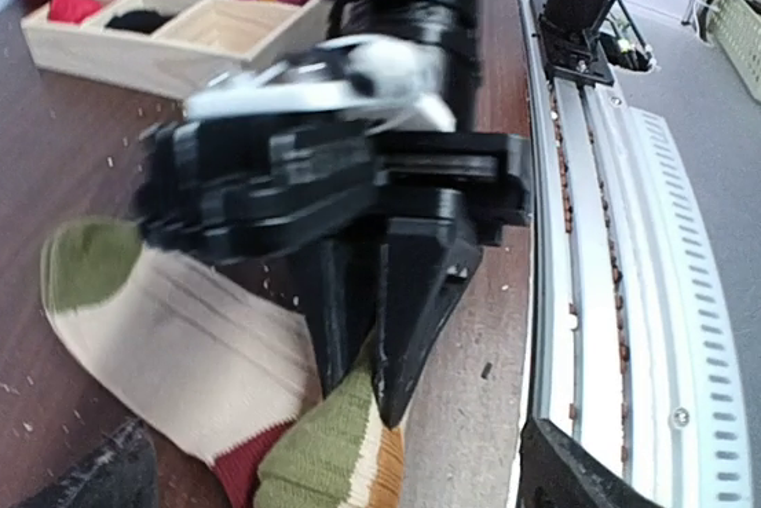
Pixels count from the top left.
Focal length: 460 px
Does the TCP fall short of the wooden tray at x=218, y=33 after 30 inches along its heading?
no
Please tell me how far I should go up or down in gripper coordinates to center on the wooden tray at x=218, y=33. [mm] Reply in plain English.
In the gripper frame, the vertical correction needed to align with the wooden tray at x=218, y=33 is 71 millimetres up.
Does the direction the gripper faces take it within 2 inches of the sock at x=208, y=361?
no
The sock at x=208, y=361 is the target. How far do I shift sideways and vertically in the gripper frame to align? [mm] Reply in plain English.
The sideways and vertical offset from the gripper's axis to the sock at x=208, y=361 is 59 millimetres left and 58 millimetres down.
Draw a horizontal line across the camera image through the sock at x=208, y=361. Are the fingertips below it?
Yes.
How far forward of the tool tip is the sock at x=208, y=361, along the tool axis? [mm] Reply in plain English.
In the gripper's forward direction, the gap from the tips to the sock at x=208, y=361 measures 87 millimetres.
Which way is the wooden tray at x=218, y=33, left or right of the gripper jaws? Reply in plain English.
To bring the tool in line with the wooden tray at x=218, y=33, nudge it left.
